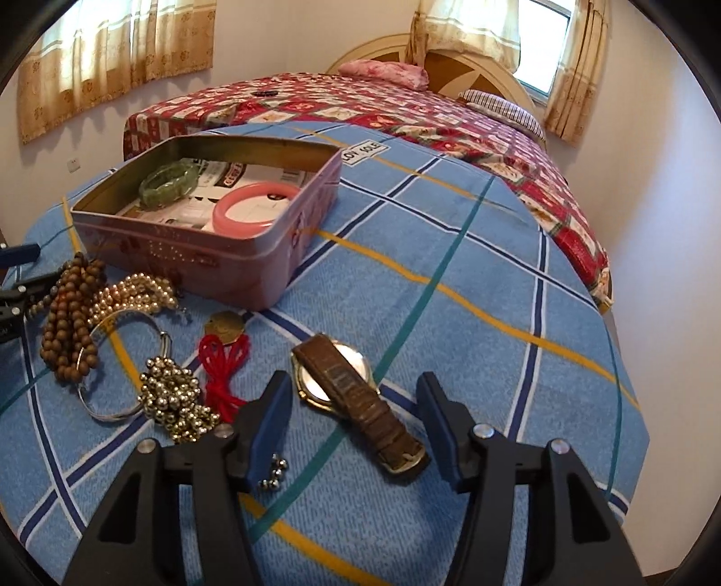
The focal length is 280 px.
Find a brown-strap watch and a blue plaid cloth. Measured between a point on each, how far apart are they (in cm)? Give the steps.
Brown-strap watch: at (401, 454), depth ≈ 9.8 cm
Blue plaid cloth: at (507, 286), depth ≈ 18.1 cm
Difference in the image plane ≈ 12.0 cm
Depth difference = 18.1 - 9.8 = 8.3 cm
Distance = sqrt(difference in the image plane^2 + depth difference^2) = sqrt(12.0^2 + 8.3^2) = 14.6 cm
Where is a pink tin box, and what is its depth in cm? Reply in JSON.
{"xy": [248, 273], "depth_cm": 12.8}
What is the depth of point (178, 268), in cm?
13.5
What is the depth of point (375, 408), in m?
0.109
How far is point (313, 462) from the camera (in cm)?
10.1
